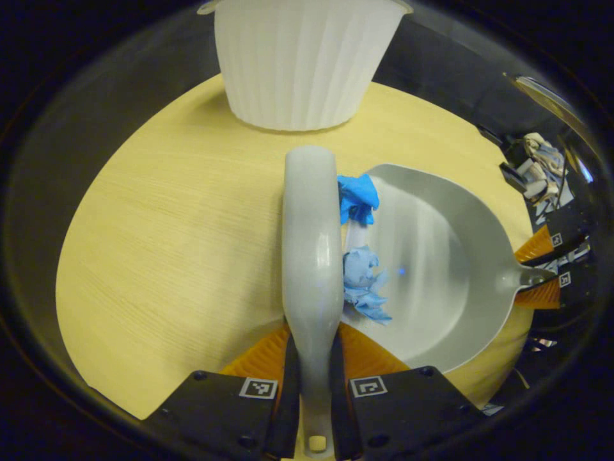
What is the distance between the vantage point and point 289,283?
100 millimetres

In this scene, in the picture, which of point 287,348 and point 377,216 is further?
point 377,216

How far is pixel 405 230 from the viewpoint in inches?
7.14

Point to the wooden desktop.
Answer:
(171, 243)

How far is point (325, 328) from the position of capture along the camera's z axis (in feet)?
0.307

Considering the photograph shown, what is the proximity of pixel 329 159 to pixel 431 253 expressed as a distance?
0.484 ft

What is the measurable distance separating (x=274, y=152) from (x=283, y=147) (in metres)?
0.013

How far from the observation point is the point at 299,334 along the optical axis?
9.4 centimetres

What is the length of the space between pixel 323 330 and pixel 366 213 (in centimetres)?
11.3

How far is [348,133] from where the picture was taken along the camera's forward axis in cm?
22.7

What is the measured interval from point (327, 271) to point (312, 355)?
0.053 m

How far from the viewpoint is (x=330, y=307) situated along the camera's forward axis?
0.096 m

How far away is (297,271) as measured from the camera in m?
0.100

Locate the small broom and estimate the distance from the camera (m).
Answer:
(311, 256), 0.100 m

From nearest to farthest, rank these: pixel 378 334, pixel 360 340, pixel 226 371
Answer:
1. pixel 226 371
2. pixel 360 340
3. pixel 378 334

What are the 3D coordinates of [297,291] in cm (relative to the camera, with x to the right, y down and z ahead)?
(-0.5, 3.5, 9.7)

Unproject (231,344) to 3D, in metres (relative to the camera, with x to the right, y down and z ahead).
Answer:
(-0.062, 0.105, 0.132)

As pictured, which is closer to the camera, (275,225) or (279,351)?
(279,351)

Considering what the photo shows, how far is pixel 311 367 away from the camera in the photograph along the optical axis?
0.087 meters
